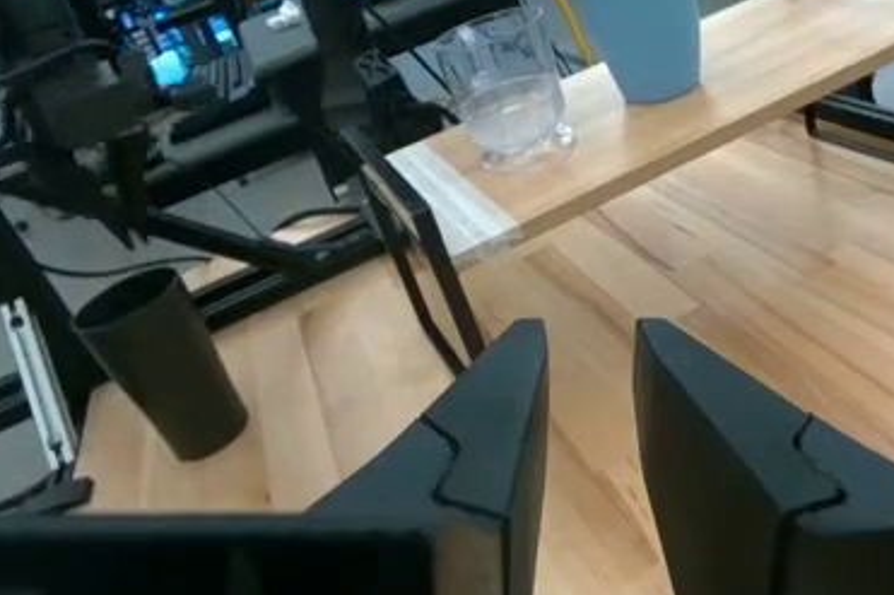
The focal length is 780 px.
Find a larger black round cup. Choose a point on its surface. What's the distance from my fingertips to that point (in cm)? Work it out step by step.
Where the fingertips would meet: at (603, 346), depth ~ 10.9 cm
Larger black round cup: at (157, 355), depth ~ 55.2 cm
Ahead = object depth - fingertip depth = 55.2 - 10.9 = 44.3 cm
Right of the fingertips ~ -27.3 cm
Down from the fingertips ~ 8.2 cm
Total distance = sqrt(ahead**2 + right**2 + down**2) = sqrt(44.3**2 + (-27.3)**2 + 8.2**2) = 52.7 cm
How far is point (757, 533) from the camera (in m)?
0.067
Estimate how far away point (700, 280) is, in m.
0.588
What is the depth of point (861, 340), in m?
0.483
